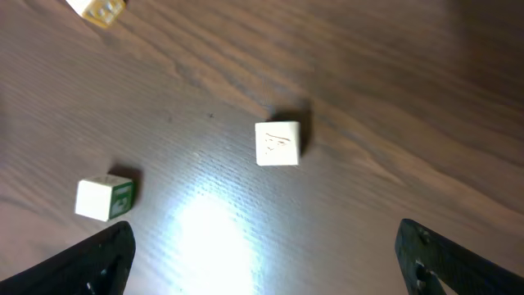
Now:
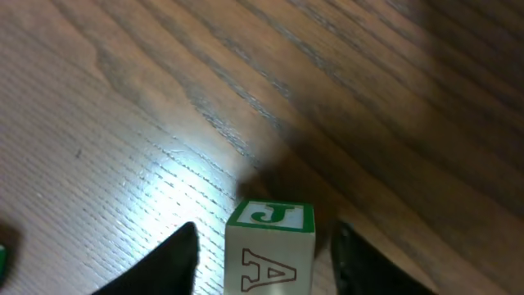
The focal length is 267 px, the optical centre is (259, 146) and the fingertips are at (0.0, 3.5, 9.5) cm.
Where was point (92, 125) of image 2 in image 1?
[177, 103]
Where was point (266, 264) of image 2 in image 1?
[276, 139]
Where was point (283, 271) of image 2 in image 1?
[284, 141]
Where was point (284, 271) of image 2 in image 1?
[284, 141]
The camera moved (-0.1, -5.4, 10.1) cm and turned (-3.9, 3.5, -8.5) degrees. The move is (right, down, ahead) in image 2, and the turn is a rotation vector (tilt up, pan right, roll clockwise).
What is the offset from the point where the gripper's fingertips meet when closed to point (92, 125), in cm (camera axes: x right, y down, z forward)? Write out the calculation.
Same point in image 1: (177, 103)
Lens distortion: small
With the camera's turn undone = (177, 103) rotated by (3.9, -3.5, 8.5) degrees = (166, 70)
Shift in x = 166 - 92 = 74 px
Pixels from centre = 166 - 259 = -93 px
Depth = (focal length * move right - pixels from centre * move ahead) / shift = (267 * (-0.1) - (-93) * 10.1) / 74 = (-26.7 - (-939.3)) / 74 = 912.6 / 74 = 12.3 cm
Right of the camera = (x - centre x) * depth / focal length = (92 - 259) * 12.3 / 267 = -7.7 cm
Down from the camera = (y - centre y) * depth / focal length = (125 - 146) * 12.3 / 267 = -1.0 cm
From the fingertips = (right, down, depth) - fingertips = (-7.7, -1.0, 12.3) - (0.0, 3.5, 9.5) = (-7.7, -4.5, 2.8) cm
Between the fingers? no
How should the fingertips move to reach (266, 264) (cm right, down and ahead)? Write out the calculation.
Same point in image 1: (276, 139)
Lens distortion: small
With the camera's turn undone = (276, 139) rotated by (3.9, -3.5, 8.5) degrees = (262, 122)
Shift in y = 122 - 264 = -142 px
Pixels from centre = 122 - 146 = -24 px
Depth = (focal length * move down - pixels from centre * move ahead) / shift = (267 * (-5.4) - (-24) * 10.1) / (-142) = (-1441.8 - (-242.4)) / (-142) = -1199.4 / (-142) = 8.4 cm
Right of the camera = (x - centre x) * depth / focal length = (266 - 259) * 8.4 / 267 = 0.2 cm
Down from the camera = (y - centre y) * depth / focal length = (264 - 146) * 8.4 / 267 = 3.7 cm
From the fingertips = (right, down, depth) - fingertips = (0.2, 3.7, 8.4) - (0.0, 3.5, 9.5) = (0.2, 0.2, -1.1) cm
Between the fingers? yes
